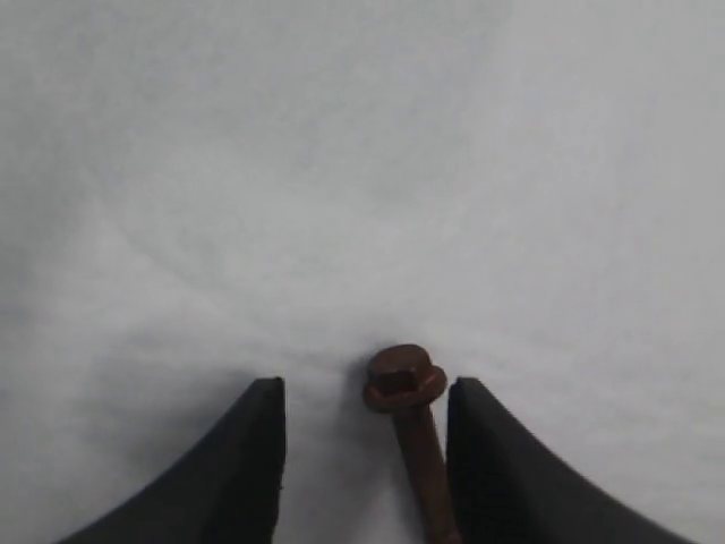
How far off is pixel (491, 455) from the rusty brown flanged metal bolt at pixel (403, 380)? A rough figure will do.
Answer: 5 cm
Pixel (581, 243) is how far from the camera? A rough figure will do.
Answer: 17 cm
How far from pixel (581, 243) is pixel (85, 226)? A rough figure will do.
Answer: 13 cm
